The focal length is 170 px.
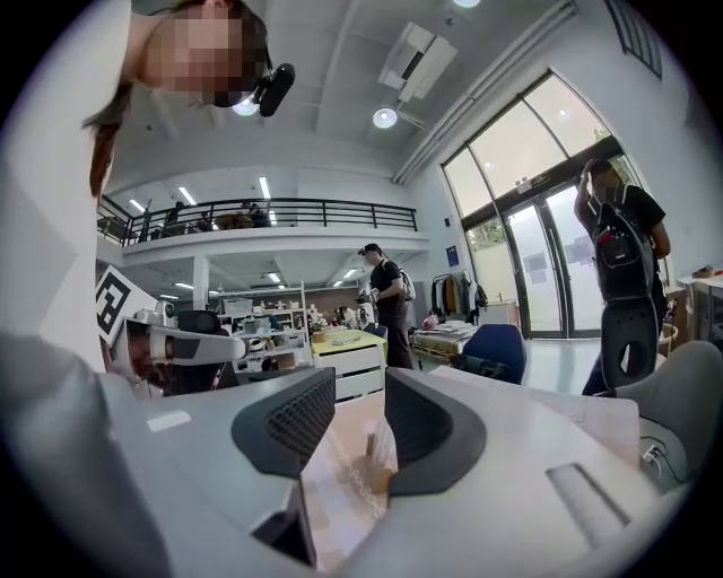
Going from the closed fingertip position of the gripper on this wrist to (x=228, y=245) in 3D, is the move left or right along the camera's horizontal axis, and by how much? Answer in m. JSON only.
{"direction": "left", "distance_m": 2.597}

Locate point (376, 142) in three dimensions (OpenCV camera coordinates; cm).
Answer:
(50.8, -440.9, 432.3)

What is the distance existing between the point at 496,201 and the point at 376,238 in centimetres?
271.4

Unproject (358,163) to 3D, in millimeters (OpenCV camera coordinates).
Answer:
(-44, -3620, 4381)

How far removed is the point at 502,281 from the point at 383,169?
4.450 metres

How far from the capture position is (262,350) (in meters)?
3.028

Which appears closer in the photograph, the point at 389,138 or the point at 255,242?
the point at 255,242

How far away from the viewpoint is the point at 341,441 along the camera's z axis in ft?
1.084

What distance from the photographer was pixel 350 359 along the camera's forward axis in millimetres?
822

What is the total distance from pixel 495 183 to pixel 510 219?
845mm

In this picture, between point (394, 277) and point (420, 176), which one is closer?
point (394, 277)

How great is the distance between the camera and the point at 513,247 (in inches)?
101.22

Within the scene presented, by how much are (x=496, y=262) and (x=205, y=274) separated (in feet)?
19.402

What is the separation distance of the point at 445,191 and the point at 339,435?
476.9 centimetres

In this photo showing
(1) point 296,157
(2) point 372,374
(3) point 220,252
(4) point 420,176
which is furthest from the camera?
(4) point 420,176

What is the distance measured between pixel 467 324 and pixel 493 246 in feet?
5.765

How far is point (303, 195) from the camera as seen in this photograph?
3.900 meters

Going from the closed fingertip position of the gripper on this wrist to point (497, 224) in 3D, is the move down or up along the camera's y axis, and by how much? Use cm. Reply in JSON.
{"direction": "up", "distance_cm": 132.0}

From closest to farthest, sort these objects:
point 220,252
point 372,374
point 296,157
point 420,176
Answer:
point 372,374, point 220,252, point 296,157, point 420,176

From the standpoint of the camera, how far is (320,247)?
3.461 meters

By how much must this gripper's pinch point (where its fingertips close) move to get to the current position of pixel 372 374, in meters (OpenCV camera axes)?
(0.071, 0.414, 0.738)

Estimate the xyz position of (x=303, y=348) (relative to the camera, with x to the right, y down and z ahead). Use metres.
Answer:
(-1.144, 1.251, 3.232)

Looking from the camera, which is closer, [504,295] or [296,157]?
[504,295]

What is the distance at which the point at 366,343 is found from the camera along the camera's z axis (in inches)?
59.38

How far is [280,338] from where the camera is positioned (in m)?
3.512

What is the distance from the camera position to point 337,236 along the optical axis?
3.583 meters

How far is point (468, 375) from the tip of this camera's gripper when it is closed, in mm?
698
